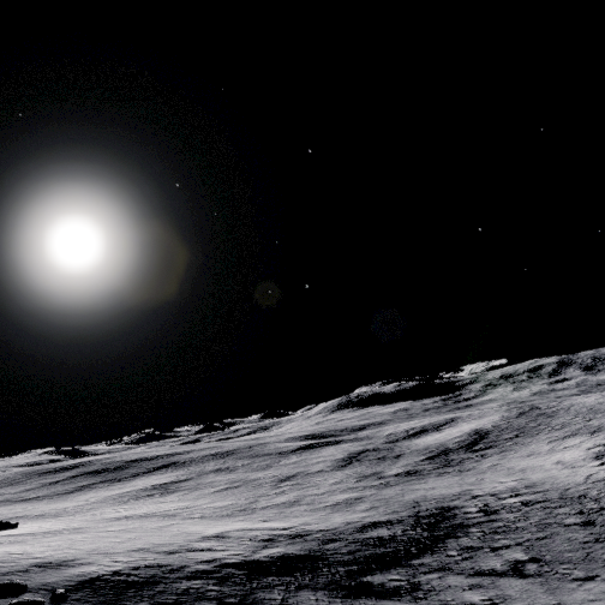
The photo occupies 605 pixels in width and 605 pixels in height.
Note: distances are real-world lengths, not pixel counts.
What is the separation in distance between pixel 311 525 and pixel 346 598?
39.0ft

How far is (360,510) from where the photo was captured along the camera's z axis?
1177 inches

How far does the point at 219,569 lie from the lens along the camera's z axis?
1849 centimetres

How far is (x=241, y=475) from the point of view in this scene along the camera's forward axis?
57.5 meters

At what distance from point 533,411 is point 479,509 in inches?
1992

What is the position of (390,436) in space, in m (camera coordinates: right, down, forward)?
(18.40, 28.03, 77.62)

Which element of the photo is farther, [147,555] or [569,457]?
[569,457]

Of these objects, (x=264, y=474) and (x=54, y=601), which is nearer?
(x=54, y=601)

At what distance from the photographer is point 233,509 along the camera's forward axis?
34689mm

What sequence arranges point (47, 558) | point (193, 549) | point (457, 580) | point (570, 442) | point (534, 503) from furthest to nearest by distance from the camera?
1. point (570, 442)
2. point (534, 503)
3. point (193, 549)
4. point (47, 558)
5. point (457, 580)

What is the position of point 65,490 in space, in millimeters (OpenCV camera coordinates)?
(-41330, 33454, 68848)

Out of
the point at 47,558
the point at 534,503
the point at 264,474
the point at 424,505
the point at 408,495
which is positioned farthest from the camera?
the point at 264,474

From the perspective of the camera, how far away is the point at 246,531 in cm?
2583

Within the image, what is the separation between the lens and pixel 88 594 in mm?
15034

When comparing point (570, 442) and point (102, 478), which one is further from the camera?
point (102, 478)

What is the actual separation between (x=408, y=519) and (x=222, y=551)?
43.5ft

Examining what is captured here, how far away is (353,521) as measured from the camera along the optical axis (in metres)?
27.2

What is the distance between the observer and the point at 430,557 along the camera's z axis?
19994 mm

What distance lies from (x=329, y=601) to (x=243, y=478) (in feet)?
141

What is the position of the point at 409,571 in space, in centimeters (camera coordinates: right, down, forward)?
(537, 1343, 1848)

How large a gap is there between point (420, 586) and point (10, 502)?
235 feet

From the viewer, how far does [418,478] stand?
39388 mm

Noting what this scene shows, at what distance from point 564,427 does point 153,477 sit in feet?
222
